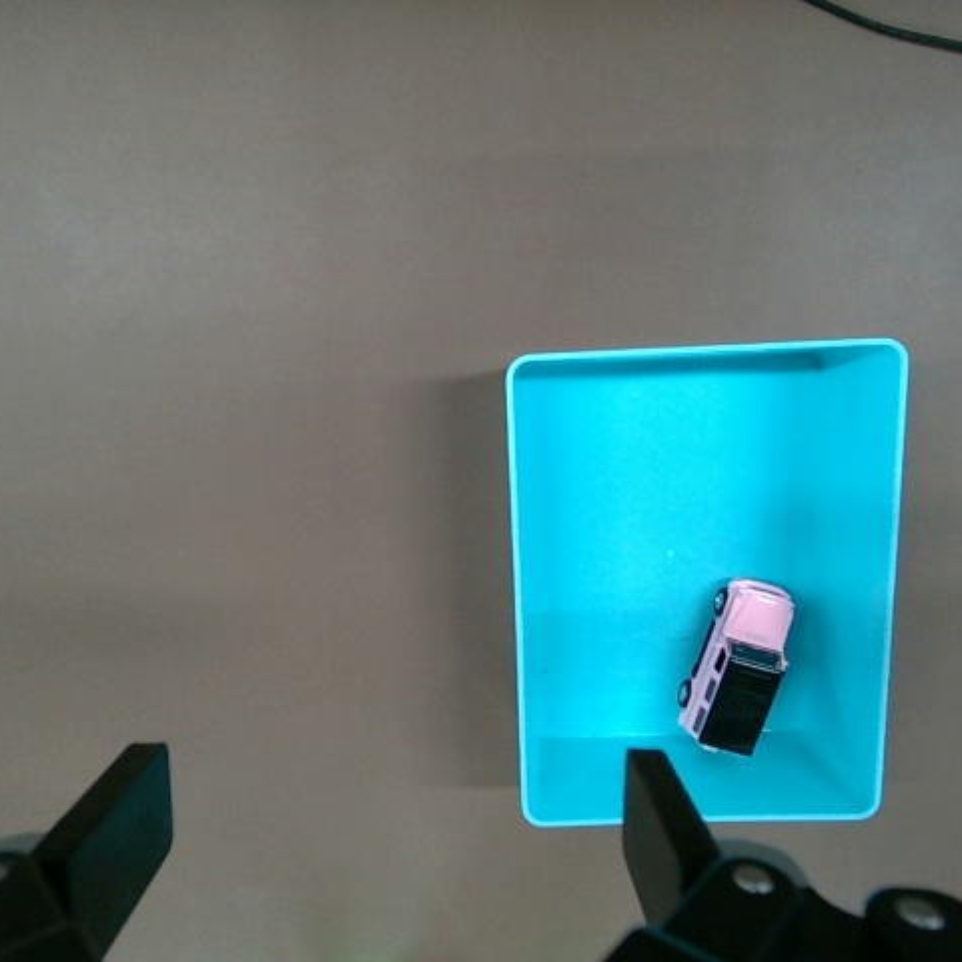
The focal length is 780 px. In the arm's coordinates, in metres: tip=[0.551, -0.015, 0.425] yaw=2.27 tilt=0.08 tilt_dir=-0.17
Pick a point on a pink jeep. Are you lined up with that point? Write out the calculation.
Pink jeep: at (734, 682)
Where the gripper would land: (468, 470)
Gap right in the picture ≈ 0.189 m
Gap up in the picture ≈ -0.146 m
Picture right, in the arm's axes = (cos(yaw), sin(yaw)) = (cos(2.27), sin(2.27)) = (-0.644, 0.765)
Picture up, in the arm's axes = (-sin(yaw), cos(yaw)) = (-0.765, -0.644)
Move = gap right × picture right + gap up × picture up = 0.189 × (-0.644, 0.765) + (-0.146) × (-0.765, -0.644) = (-0.010, 0.239) m
Target = tip + move = (0.551, -0.015) + (-0.010, 0.239) = (0.541, 0.224) m
Length of the move = √((-0.010)² + 0.239²) = 0.239 m
Lined up (within 0.02 m)? 0.239 ≥ 0.02, so no
